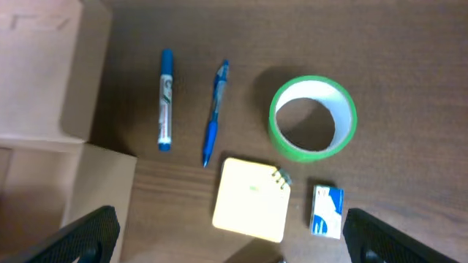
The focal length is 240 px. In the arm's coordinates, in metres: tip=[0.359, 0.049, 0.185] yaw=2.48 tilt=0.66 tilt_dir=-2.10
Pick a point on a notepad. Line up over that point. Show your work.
Notepad: at (254, 192)
Going straight down, the gripper lands at: (248, 197)
Offset right in the picture ≈ 0.006 m
Offset up in the picture ≈ 0.006 m
Picture right, in the arm's axes = (cos(yaw), sin(yaw)) = (cos(2.48), sin(2.48)) = (-0.789, 0.614)
Picture up, in the arm's axes = (-sin(yaw), cos(yaw)) = (-0.614, -0.789)
Move = offset right * picture right + offset up * picture up = 0.006 * (-0.789, 0.614) + 0.006 * (-0.614, -0.789) = (-0.008, -0.001) m
Target = tip + move = (0.359, 0.049) + (-0.008, -0.001) = (0.351, 0.048) m
Length of the move = sqrt((-0.008)^2 + (-0.001)^2) = 0.008 m
Lined up before the move (within 0.02 m)? 0.008 < 0.02, so yes
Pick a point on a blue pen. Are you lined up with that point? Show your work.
Blue pen: at (221, 75)
Going straight down, the gripper lands at: (248, 197)
Offset right in the picture ≈ -0.034 m
Offset up in the picture ≈ 0.155 m
Picture right, in the arm's axes = (cos(yaw), sin(yaw)) = (cos(2.48), sin(2.48)) = (-0.789, 0.614)
Picture up, in the arm's axes = (-sin(yaw), cos(yaw)) = (-0.614, -0.789)
Move = offset right * picture right + offset up * picture up = -0.034 * (-0.789, 0.614) + 0.155 * (-0.614, -0.789) = (-0.068, -0.143) m
Target = tip + move = (0.359, 0.049) + (-0.068, -0.143) = (0.291, -0.094) m
Length of the move = sqrt((-0.068)^2 + (-0.143)^2) = 0.158 m
Lined up (within 0.02 m)? 0.158 >= 0.02, so no
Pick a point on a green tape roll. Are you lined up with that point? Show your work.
Green tape roll: at (316, 88)
Going straight down, the gripper lands at: (248, 197)
Offset right in the picture ≈ 0.079 m
Offset up in the picture ≈ 0.123 m
Picture right, in the arm's axes = (cos(yaw), sin(yaw)) = (cos(2.48), sin(2.48)) = (-0.789, 0.614)
Picture up, in the arm's axes = (-sin(yaw), cos(yaw)) = (-0.614, -0.789)
Move = offset right * picture right + offset up * picture up = 0.079 * (-0.789, 0.614) + 0.123 * (-0.614, -0.789) = (-0.138, -0.049) m
Target = tip + move = (0.359, 0.049) + (-0.138, -0.049) = (0.221, 0.000) m
Length of the move = sqrt((-0.138)^2 + (-0.049)^2) = 0.146 m
Lined up (within 0.02 m)? 0.146 >= 0.02, so no
